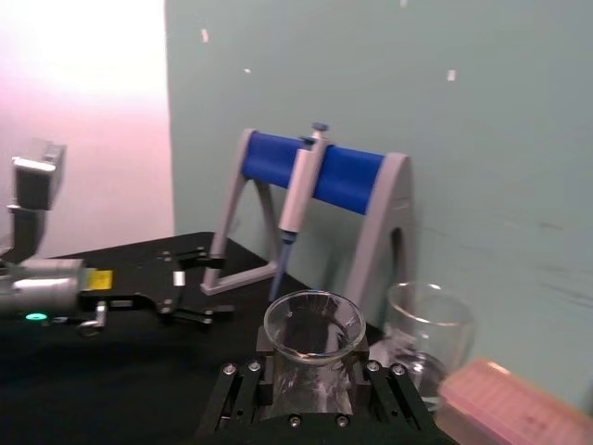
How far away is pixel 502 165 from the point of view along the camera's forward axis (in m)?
0.384

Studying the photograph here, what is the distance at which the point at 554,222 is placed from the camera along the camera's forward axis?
0.355 m

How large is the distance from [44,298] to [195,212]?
0.686m

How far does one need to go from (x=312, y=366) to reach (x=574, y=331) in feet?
1.127

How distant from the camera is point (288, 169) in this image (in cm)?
49.9

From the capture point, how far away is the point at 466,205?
421mm

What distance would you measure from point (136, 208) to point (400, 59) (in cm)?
85.6

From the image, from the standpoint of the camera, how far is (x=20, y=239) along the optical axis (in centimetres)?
29.4

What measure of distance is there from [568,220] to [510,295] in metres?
0.100

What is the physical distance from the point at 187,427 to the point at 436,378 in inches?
10.36

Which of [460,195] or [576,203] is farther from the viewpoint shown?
[460,195]

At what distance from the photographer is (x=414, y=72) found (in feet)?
1.458

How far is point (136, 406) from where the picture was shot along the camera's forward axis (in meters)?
0.380

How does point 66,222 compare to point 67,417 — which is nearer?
point 67,417

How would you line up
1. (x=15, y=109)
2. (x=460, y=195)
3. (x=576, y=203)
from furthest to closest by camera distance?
(x=15, y=109)
(x=460, y=195)
(x=576, y=203)

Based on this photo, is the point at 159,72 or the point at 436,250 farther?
the point at 159,72

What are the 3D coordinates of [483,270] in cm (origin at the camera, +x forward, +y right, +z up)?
(41.8, 21.8, -5.5)

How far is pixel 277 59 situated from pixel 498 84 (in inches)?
15.18

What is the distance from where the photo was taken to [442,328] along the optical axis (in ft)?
1.200

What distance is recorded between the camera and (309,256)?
2.149ft

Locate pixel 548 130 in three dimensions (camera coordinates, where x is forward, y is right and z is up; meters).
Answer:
(0.347, 0.244, 0.089)

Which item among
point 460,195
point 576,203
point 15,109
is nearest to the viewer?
point 576,203

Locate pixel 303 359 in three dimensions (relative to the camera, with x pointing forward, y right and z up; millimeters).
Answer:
(146, 4, -55)
